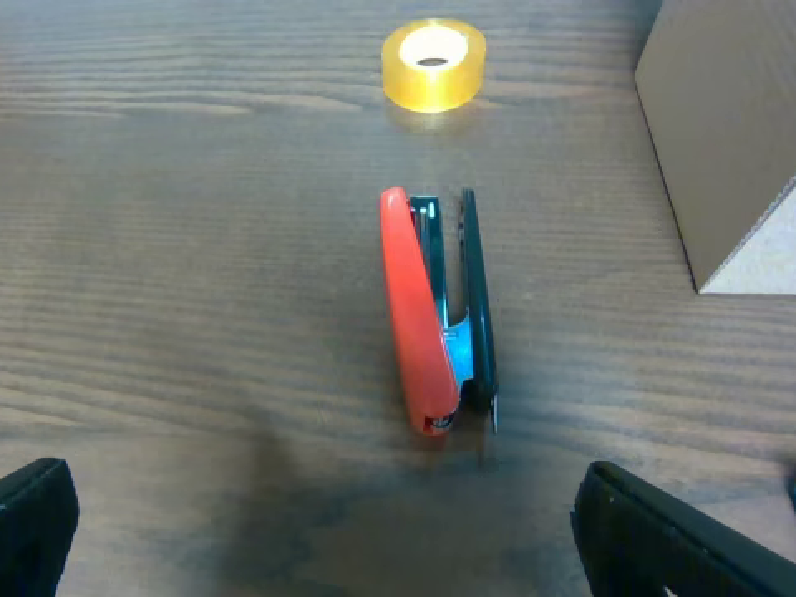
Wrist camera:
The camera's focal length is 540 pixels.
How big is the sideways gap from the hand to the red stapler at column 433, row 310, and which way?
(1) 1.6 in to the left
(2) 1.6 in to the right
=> (2) 1.6 in to the right
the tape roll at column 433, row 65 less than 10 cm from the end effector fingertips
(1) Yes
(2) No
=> (2) No
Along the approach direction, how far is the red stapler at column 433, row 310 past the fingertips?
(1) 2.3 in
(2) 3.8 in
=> (2) 3.8 in
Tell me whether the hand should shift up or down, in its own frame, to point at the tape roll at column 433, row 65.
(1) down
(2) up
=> (2) up
